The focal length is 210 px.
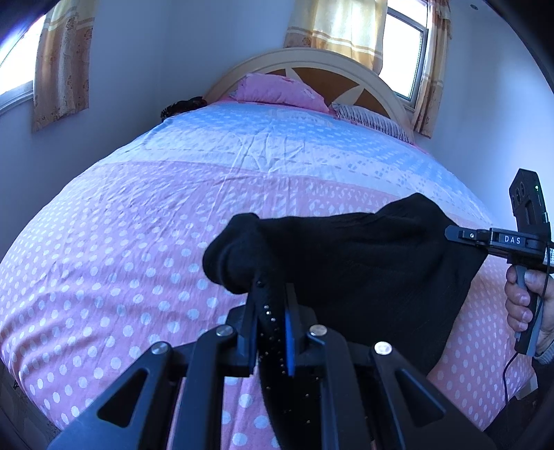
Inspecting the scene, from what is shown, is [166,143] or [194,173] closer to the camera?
[194,173]

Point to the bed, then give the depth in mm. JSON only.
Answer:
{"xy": [173, 214], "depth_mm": 230}

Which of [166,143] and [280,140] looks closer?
[166,143]

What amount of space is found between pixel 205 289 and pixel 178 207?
125mm

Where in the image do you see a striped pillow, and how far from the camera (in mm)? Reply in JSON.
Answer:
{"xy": [374, 120], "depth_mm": 1251}

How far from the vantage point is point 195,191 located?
0.904ft

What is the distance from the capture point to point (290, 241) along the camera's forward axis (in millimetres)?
137

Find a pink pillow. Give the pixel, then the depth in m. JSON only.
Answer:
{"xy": [277, 91], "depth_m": 1.089}

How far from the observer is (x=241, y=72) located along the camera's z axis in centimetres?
131.9

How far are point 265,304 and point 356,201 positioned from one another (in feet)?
0.908

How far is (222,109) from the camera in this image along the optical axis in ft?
2.861

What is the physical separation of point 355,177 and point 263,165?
0.616 feet

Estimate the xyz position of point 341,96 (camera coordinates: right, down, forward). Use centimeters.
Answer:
(58.8, -115.6, 139.7)

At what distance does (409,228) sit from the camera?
186mm

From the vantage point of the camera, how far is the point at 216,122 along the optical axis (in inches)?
24.91

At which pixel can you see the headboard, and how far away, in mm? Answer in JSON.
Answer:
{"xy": [312, 62], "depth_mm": 1234}

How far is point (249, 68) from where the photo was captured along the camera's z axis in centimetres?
129.5

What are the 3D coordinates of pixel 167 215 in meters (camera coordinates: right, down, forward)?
(-0.120, -0.025, 0.226)

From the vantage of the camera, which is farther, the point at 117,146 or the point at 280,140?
the point at 117,146

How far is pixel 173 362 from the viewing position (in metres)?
0.062

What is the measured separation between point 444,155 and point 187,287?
8.279 feet
